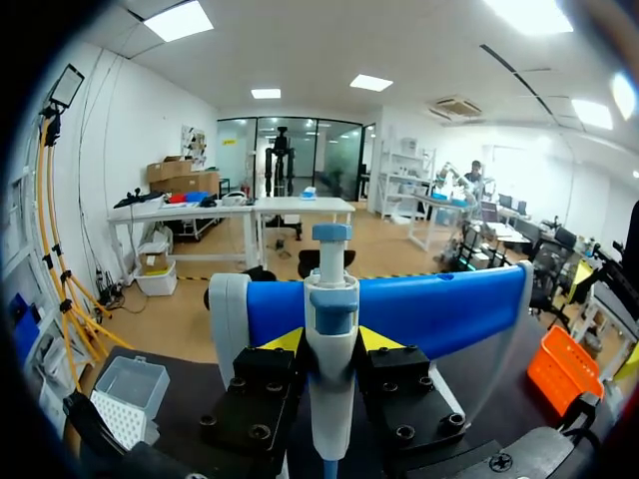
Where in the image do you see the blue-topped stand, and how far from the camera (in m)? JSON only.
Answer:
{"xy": [449, 309], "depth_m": 0.116}

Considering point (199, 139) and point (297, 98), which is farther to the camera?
point (297, 98)

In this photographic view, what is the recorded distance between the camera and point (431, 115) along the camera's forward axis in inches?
146.77

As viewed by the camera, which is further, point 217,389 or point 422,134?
point 422,134

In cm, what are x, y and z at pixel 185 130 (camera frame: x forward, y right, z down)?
(278.7, -268.4, -222.4)

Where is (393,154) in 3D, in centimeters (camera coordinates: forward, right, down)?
(401.5, 135.4, -201.9)

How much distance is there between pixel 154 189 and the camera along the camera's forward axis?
2.124 m

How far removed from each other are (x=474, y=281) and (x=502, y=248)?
4.676m

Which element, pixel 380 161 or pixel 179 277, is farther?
pixel 380 161

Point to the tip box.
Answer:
(131, 393)

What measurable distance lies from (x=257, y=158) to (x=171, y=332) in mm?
4950

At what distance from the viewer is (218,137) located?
4.545 metres

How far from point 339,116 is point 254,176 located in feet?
9.240

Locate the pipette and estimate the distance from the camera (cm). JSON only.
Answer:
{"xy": [331, 399], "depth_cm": 8.9}

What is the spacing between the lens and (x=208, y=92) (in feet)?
9.164

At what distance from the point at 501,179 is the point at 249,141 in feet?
22.385

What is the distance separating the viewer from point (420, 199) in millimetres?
2888

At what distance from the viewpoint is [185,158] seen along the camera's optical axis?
3035 millimetres

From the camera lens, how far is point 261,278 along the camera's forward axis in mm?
1046

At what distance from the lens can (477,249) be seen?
7.453 feet
